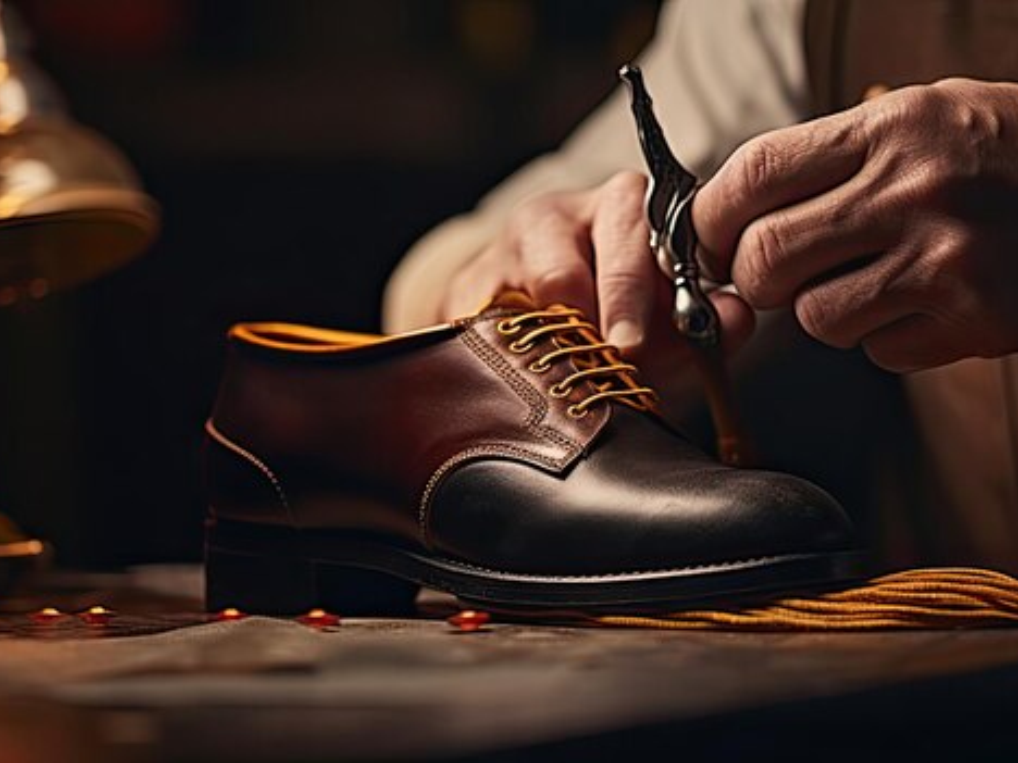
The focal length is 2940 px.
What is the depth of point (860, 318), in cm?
131.6
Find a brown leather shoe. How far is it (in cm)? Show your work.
Location: (486, 479)
Endpoints: (212, 446), (845, 524)
Size in pixels = sqrt((845 - 212)^2 + (524 - 446)^2) = 638 px
True size: about 28.2 cm
Distance = focal length * true size / size in pixels = 2940 * 28.2 / 638 = 129.9 cm
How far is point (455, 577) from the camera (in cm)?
128.8
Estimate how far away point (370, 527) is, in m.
1.336
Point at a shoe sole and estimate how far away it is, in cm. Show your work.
Location: (401, 572)
Endpoints: (212, 572), (858, 579)
Size in pixels = sqrt((858 - 212)^2 + (579 - 572)^2) = 646 px
True size: about 29.8 cm
Distance = focal length * true size / size in pixels = 2940 * 29.8 / 646 = 135.6 cm
